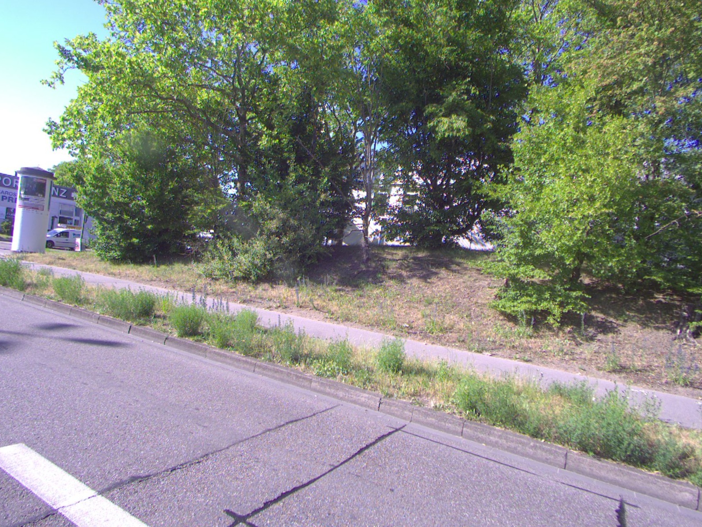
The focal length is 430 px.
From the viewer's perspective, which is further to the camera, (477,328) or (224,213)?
(224,213)

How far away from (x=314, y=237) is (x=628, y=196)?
8.92 meters

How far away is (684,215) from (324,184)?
416 inches

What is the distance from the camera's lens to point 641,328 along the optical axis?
31.0 ft

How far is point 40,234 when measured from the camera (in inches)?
815

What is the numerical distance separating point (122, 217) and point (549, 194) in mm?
14598

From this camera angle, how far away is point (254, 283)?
13.8 m

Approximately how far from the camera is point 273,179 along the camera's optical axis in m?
15.1

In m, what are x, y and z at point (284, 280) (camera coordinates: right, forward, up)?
(-2.11, 13.73, -0.53)

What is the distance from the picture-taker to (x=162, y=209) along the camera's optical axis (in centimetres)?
1858

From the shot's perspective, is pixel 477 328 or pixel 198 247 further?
pixel 198 247

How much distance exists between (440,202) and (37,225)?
19066mm

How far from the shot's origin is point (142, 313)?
27.1 ft

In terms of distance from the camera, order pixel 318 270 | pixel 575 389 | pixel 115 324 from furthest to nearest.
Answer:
pixel 318 270, pixel 115 324, pixel 575 389

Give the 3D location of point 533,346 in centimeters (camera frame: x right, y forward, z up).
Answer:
(376, 904, -165)

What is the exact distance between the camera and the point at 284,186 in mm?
15285

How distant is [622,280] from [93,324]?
12516mm

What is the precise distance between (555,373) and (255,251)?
8.99 m

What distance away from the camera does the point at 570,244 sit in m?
8.98

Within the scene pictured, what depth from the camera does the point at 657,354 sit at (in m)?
8.23

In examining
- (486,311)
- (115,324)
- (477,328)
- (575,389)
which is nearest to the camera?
(575,389)

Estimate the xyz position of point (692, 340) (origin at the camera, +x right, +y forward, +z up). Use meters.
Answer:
(6.81, 8.85, -1.47)

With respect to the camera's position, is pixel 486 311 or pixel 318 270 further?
pixel 318 270
